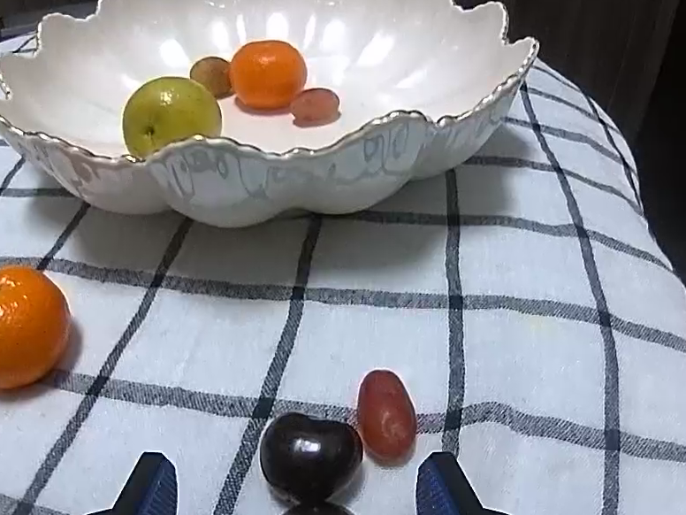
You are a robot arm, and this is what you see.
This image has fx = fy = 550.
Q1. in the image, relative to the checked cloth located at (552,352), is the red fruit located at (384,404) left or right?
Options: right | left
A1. left

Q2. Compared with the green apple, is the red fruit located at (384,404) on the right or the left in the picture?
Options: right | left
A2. right

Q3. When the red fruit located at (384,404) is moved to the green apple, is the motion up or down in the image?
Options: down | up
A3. up

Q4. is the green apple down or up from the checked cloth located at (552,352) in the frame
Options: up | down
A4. up

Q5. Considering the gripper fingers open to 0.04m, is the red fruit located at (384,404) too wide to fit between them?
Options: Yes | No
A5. No

